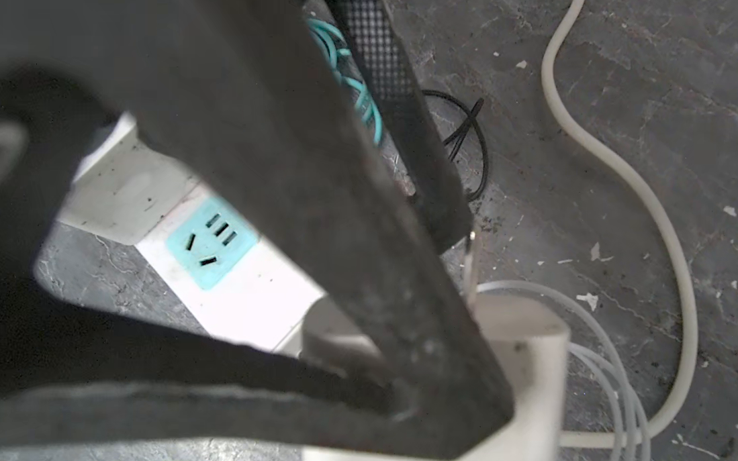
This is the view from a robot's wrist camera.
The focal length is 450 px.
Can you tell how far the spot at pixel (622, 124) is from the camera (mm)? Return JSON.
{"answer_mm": 243}
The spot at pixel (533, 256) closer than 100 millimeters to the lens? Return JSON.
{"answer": false}
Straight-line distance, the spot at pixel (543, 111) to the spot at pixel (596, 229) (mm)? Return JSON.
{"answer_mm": 71}
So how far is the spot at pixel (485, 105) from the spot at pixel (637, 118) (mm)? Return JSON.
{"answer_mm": 87}
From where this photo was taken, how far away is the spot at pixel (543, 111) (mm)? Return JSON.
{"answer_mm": 253}
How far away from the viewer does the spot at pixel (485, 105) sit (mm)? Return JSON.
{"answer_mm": 260}
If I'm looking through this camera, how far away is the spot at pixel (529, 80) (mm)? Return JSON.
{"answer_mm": 259}
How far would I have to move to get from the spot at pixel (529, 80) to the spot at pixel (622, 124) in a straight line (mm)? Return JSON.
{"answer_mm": 58}
